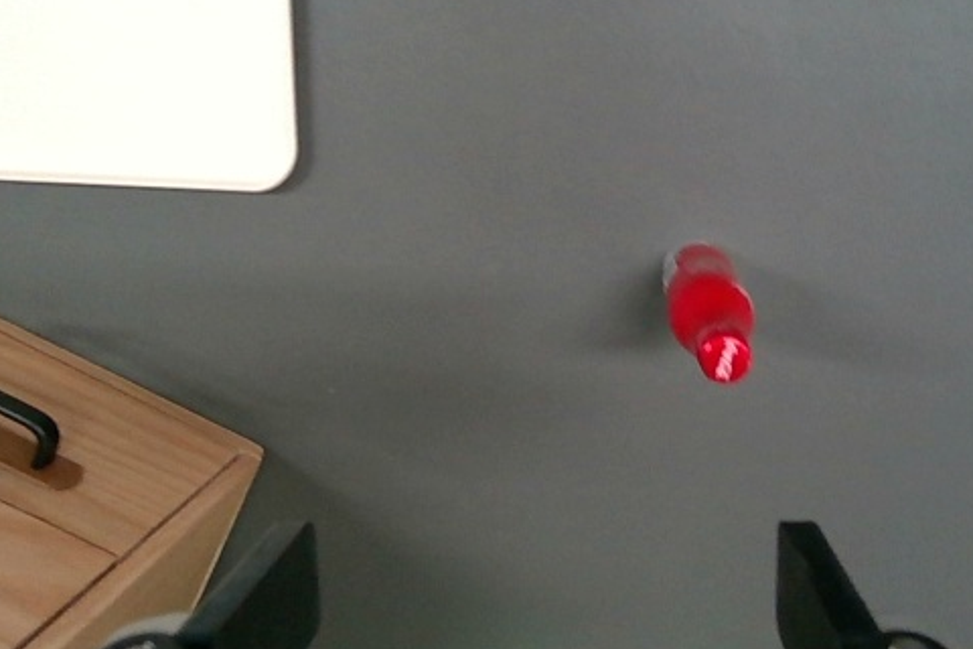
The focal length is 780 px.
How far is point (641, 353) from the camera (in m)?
0.613
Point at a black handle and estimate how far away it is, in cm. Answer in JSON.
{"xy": [11, 406], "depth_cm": 49.7}
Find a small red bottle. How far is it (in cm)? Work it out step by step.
Pixel: (706, 313)
Endpoints: (673, 335), (749, 292)
Size in the image = sqrt((749 - 673)**2 + (335 - 292)**2) = 87 px
Real size ~ 5.5 cm
Distance from the camera = focal length * real size / size in the image = 780 * 5.5 / 87 = 49.3 cm
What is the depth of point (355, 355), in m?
0.623
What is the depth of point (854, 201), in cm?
57.9
